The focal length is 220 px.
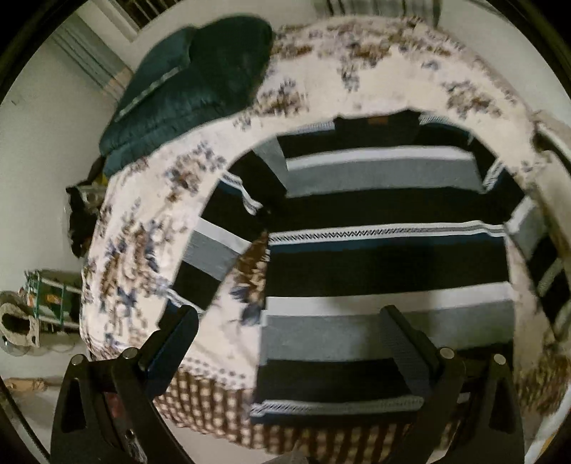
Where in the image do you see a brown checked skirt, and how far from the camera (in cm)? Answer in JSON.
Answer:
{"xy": [211, 407], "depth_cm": 33.0}

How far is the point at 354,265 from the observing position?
1.169ft

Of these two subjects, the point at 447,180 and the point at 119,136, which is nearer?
the point at 447,180

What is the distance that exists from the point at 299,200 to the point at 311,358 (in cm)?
29.6

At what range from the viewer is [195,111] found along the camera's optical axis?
601mm

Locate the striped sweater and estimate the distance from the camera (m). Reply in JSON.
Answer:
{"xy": [385, 257], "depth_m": 0.342}

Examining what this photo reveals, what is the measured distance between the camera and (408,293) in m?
0.31

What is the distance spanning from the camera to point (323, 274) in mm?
367

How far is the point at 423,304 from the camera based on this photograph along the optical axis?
0.30 metres

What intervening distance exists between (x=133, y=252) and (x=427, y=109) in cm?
97.5

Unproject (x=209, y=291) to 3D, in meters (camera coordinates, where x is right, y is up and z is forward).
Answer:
(-0.170, -0.107, 0.429)

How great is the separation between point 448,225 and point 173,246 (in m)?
0.62

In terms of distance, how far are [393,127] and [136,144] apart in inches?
38.27

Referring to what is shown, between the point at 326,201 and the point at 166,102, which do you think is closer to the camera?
the point at 326,201

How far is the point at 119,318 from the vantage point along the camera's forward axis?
0.49m

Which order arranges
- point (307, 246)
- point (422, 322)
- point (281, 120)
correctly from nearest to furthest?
point (422, 322), point (307, 246), point (281, 120)

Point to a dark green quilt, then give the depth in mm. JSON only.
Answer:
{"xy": [189, 82], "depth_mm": 553}

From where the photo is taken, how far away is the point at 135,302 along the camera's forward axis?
49.3cm

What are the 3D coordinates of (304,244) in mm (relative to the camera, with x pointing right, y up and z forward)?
(28, -6, 395)

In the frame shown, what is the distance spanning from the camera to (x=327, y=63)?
23.47 inches
